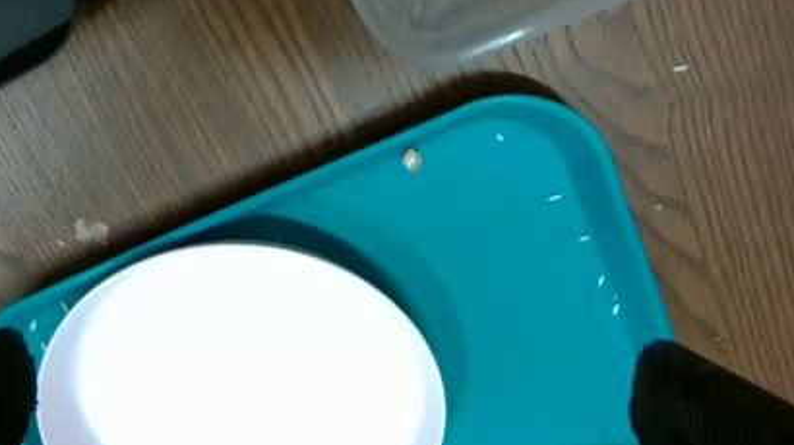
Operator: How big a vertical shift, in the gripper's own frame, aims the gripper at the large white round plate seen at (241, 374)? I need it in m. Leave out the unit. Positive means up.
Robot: -0.159
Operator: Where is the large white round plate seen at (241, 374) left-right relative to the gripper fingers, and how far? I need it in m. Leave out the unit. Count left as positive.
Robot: 0.045
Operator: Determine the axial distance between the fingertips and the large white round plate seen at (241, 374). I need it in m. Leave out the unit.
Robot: 0.150
